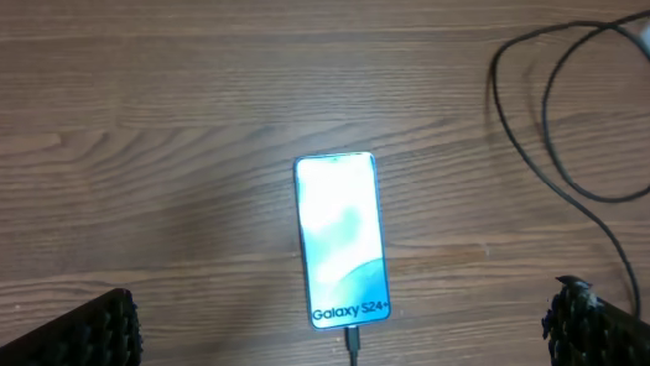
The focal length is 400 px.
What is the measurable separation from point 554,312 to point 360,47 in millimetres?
353

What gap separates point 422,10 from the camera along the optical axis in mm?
416

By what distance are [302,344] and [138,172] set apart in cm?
21.5

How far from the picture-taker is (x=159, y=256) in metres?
0.360

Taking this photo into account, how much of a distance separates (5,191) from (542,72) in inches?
21.07

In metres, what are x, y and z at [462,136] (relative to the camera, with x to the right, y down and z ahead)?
(0.142, -0.048, 0.412)

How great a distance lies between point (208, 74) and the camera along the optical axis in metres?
0.378

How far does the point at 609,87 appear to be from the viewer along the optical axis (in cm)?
44.3

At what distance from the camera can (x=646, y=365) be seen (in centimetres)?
6.6

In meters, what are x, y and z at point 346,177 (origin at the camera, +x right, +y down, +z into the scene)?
(0.020, -0.005, 0.381)

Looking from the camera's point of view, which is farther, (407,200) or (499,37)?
(499,37)

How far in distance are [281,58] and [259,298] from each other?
228 mm

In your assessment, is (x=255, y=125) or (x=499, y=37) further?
(x=499, y=37)

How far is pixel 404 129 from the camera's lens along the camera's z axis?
1.322ft

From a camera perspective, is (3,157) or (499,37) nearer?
(3,157)

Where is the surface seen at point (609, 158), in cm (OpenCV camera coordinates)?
(31.6, -2.7, 43.6)

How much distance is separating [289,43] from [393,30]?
0.109 m

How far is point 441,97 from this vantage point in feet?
1.351

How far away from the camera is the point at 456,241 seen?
402 millimetres

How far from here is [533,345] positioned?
40.6cm

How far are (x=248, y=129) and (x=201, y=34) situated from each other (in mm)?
102
